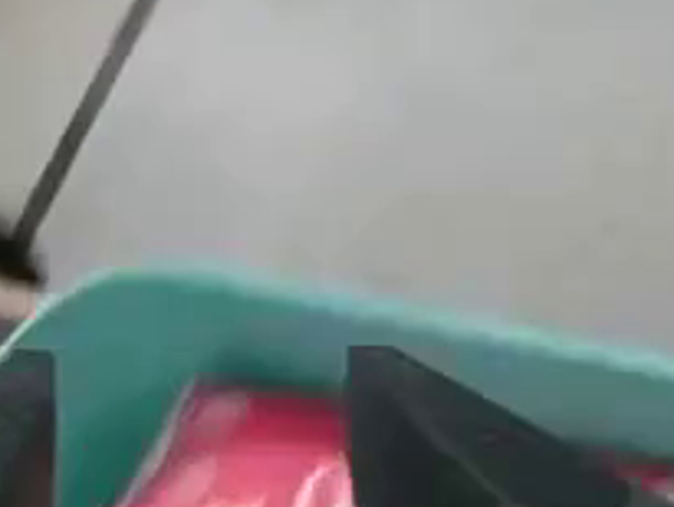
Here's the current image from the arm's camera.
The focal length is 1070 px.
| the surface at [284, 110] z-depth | 1.71m. |
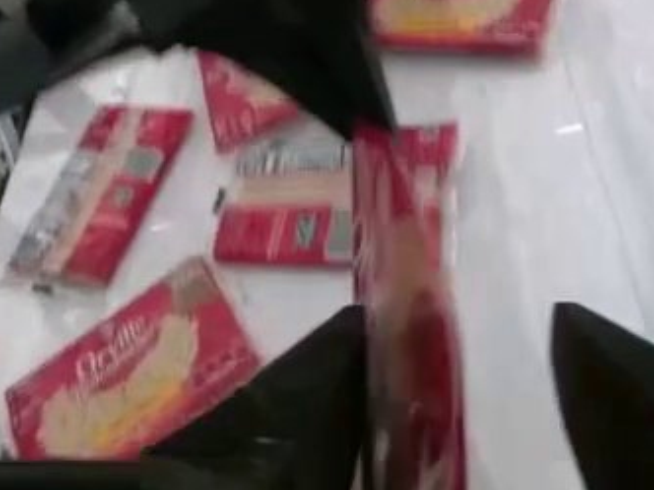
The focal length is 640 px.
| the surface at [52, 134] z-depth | 0.61m. |
